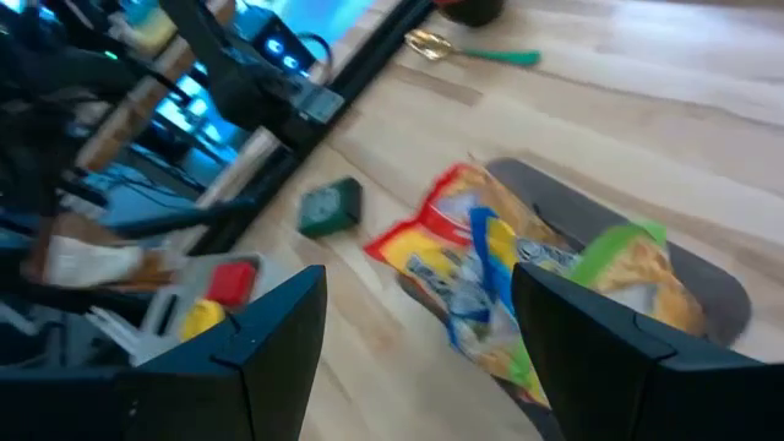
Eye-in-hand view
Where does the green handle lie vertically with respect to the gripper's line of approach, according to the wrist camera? 0.066 m up.
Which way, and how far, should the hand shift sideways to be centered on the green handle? It comes to 0.148 m right.
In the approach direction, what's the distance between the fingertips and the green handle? Roughly 0.412 m.
